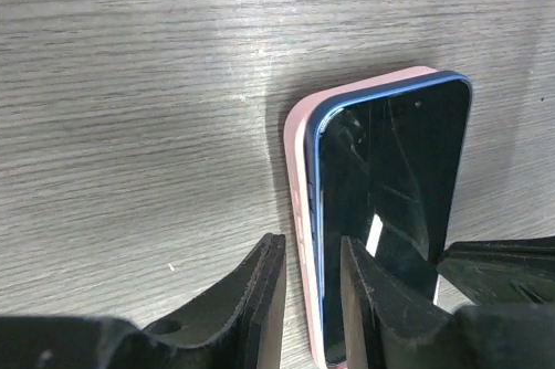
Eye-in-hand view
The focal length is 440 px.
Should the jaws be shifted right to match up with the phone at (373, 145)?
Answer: Yes
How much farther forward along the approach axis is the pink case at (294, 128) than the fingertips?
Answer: About 3.0 cm
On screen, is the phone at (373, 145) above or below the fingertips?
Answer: Above
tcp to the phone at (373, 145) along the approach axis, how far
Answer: About 3.3 cm
